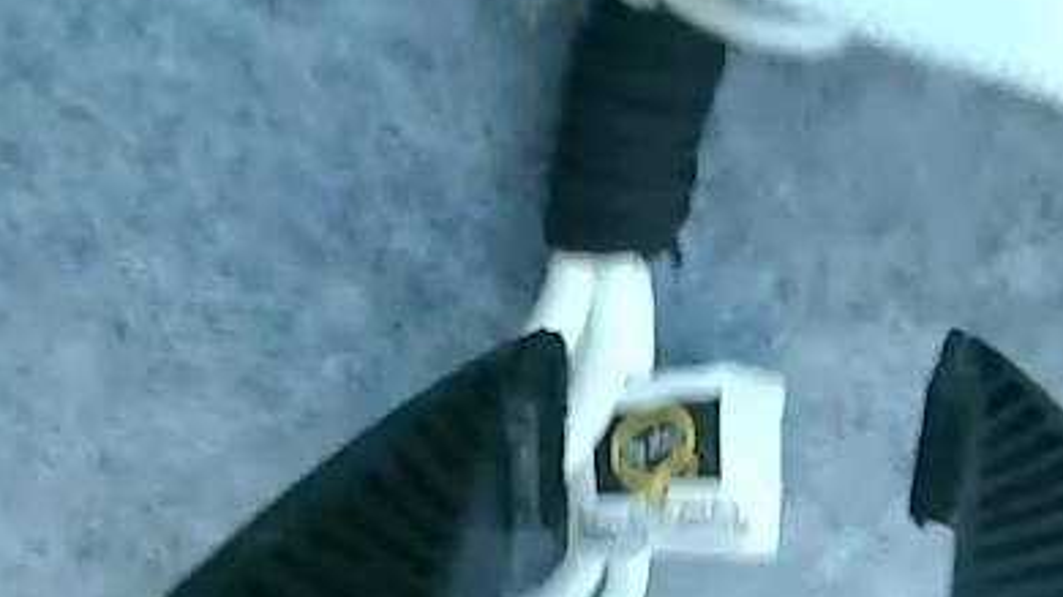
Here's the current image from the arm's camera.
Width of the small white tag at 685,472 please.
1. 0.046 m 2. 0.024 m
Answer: 2
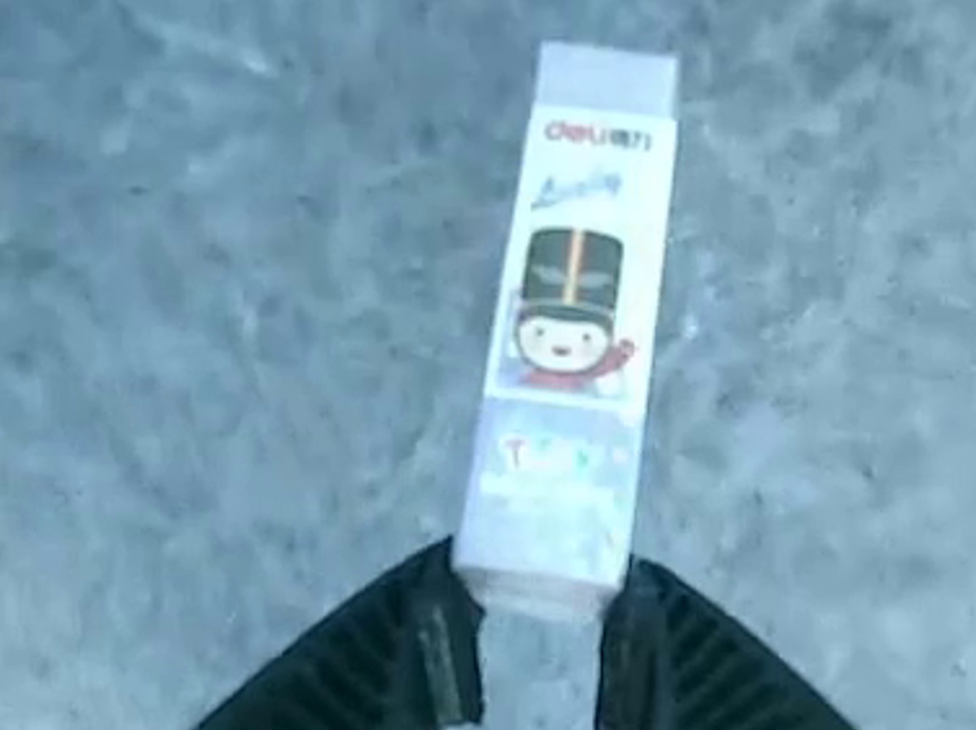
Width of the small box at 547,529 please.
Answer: 0.016 m
